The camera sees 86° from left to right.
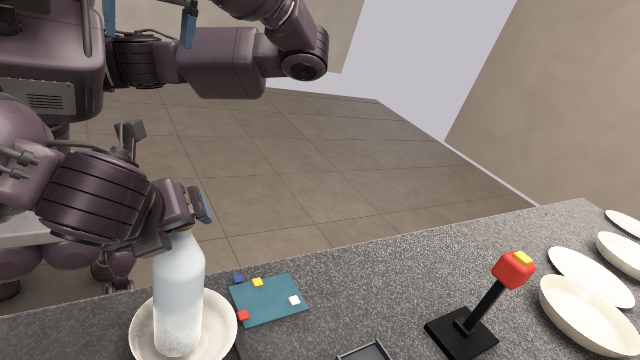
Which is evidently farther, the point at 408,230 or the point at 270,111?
the point at 270,111

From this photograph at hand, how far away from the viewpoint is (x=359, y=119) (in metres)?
4.403

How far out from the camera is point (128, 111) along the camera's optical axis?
2.818 metres

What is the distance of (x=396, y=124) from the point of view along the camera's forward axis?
15.377 ft

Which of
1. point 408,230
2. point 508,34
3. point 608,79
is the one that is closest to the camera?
point 408,230

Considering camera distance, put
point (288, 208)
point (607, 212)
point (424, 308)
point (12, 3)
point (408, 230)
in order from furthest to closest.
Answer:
1. point (408, 230)
2. point (288, 208)
3. point (607, 212)
4. point (424, 308)
5. point (12, 3)

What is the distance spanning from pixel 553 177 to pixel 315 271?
3723 mm

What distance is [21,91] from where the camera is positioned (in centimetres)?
67.8

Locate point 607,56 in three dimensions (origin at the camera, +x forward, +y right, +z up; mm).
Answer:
(3173, 2661, 1143)

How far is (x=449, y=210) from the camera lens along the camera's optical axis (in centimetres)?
298.5

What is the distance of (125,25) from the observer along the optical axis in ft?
14.124

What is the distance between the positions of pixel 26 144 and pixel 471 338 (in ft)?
2.679

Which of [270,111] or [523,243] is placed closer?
[523,243]

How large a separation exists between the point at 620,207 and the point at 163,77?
3.953 metres

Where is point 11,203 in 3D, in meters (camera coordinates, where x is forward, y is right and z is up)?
(0.266, -0.239, -0.018)

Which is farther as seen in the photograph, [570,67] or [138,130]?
[570,67]

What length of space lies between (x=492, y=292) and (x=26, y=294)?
5.398ft

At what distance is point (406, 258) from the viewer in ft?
3.081

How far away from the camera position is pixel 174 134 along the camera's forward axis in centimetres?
271.9

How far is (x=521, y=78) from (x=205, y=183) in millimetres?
3544

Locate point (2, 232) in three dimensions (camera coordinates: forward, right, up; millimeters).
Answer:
(856, -792, -131)

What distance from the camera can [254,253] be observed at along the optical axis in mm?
1879

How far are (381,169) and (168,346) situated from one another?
2.917 metres
